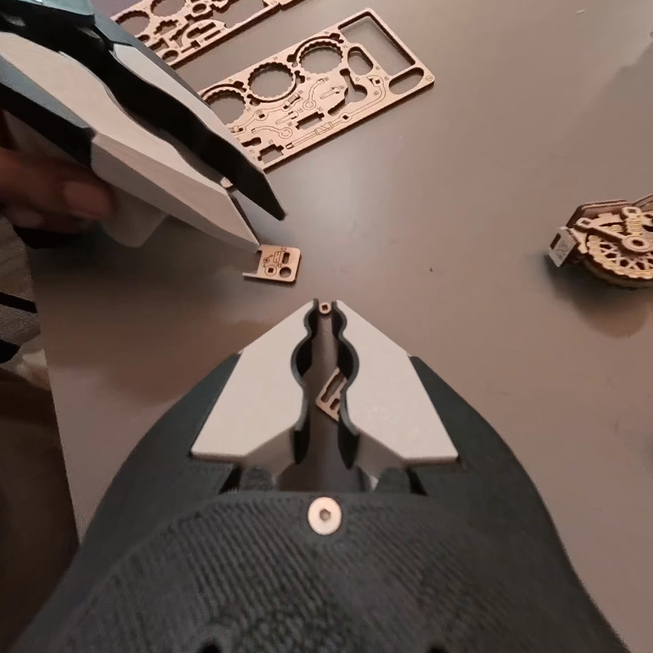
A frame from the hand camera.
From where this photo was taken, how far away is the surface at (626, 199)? 6.2 in
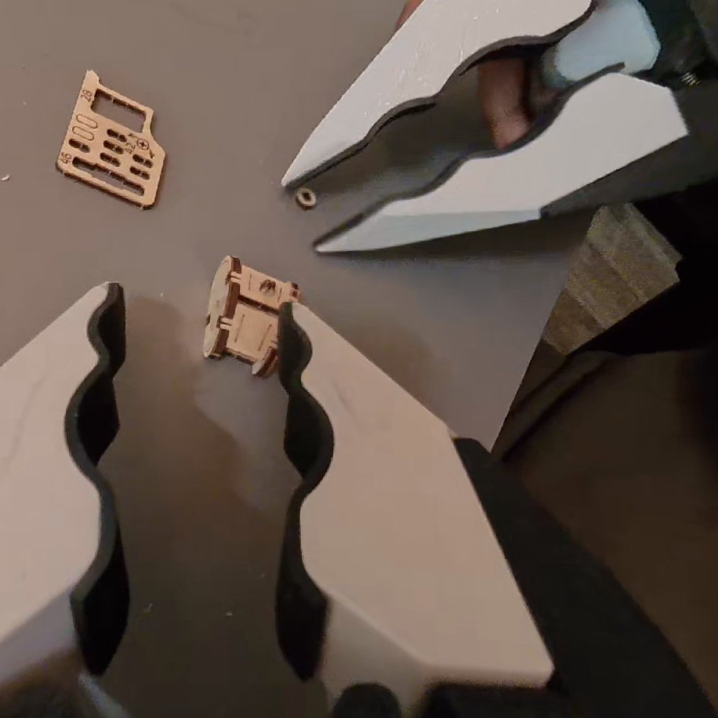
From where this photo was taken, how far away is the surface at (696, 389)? 11.4 in
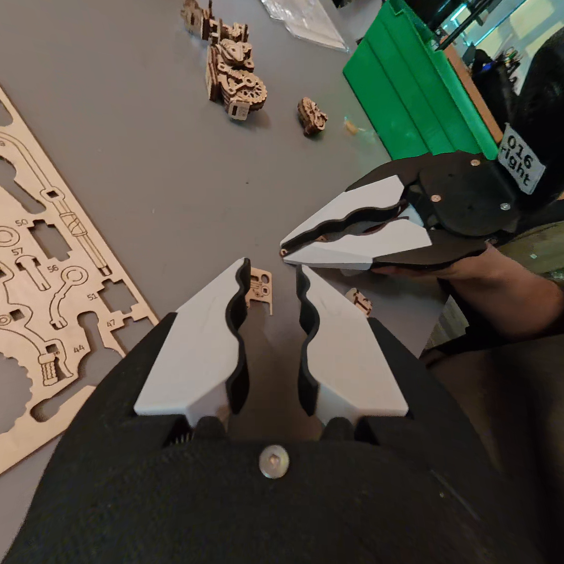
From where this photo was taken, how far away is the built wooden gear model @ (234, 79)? 8.4 in
